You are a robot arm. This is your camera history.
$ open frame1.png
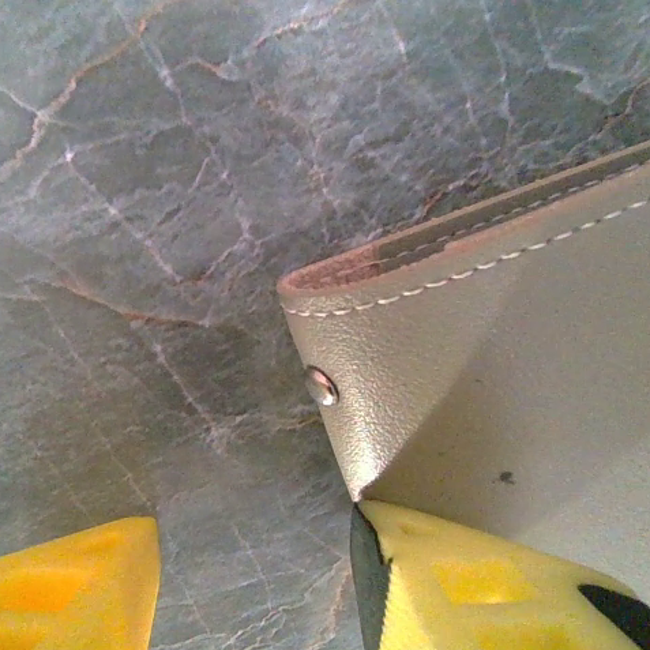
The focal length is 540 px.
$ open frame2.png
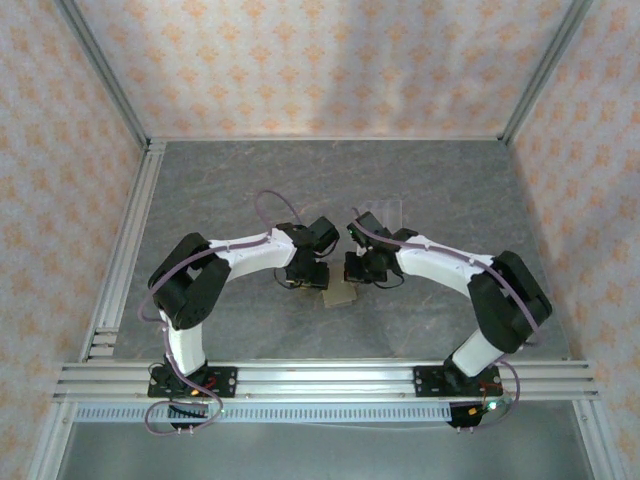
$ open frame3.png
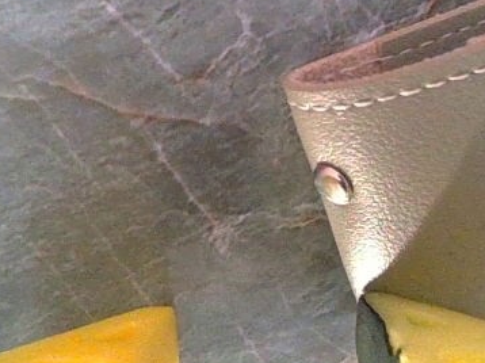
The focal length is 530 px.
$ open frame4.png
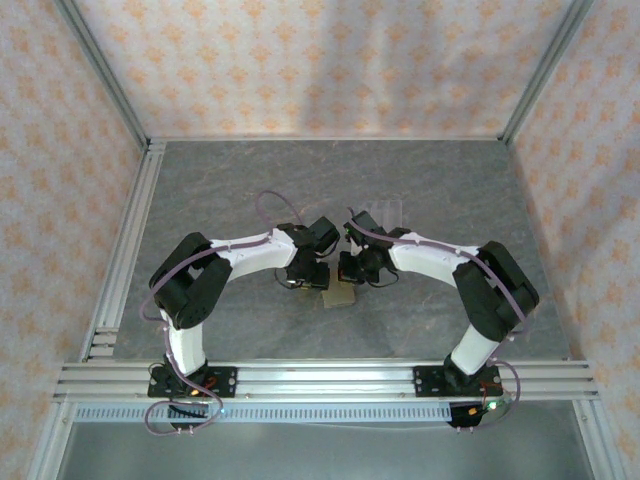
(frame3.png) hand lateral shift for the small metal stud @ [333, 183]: Right 1cm
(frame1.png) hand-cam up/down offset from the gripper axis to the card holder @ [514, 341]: Up 4cm
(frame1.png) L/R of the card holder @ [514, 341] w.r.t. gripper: Right
